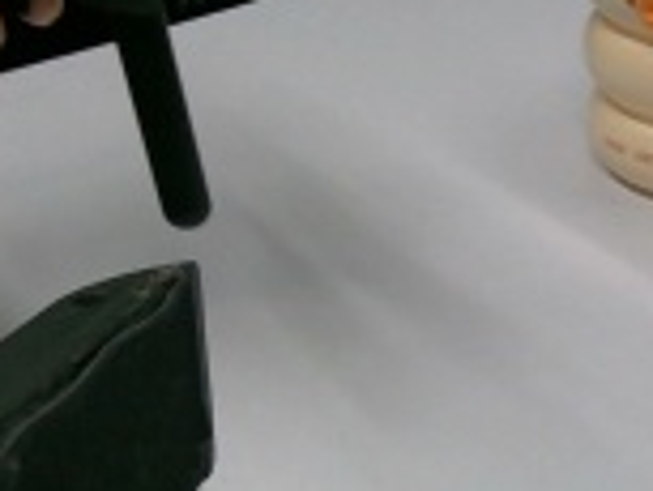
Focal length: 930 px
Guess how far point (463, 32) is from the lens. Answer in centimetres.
52.6 centimeters
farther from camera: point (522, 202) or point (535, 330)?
point (522, 202)
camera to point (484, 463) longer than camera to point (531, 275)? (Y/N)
N
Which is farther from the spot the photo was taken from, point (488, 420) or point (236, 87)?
point (236, 87)
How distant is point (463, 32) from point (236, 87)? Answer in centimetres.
12.9 centimeters
